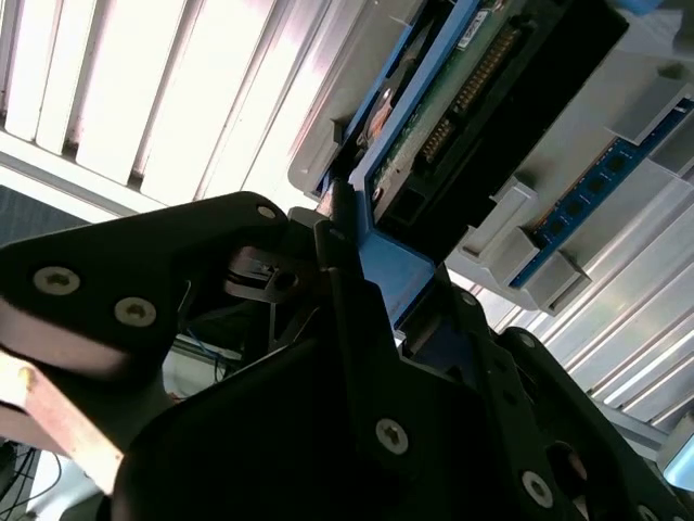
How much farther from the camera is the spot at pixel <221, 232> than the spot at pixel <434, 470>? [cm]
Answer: 2.8 cm.
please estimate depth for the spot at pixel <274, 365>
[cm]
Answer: 7.5 cm.
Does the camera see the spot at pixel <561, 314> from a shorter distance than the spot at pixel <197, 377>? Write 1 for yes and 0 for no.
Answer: 1
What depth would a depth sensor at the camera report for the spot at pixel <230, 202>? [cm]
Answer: 10.6 cm.
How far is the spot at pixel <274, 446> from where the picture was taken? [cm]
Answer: 6.2 cm.
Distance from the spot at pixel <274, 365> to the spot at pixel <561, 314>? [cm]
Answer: 30.7 cm.
